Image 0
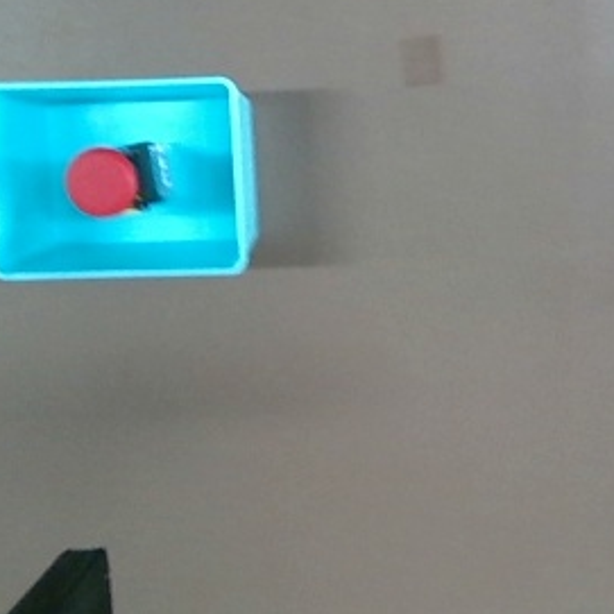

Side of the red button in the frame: left.
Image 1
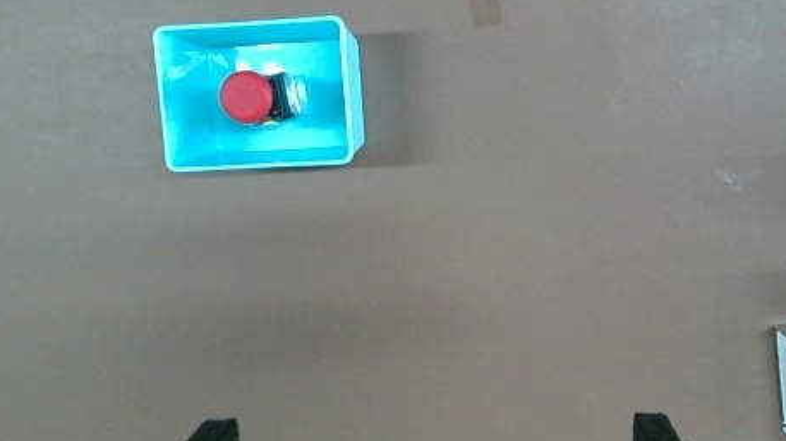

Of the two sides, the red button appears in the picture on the left.
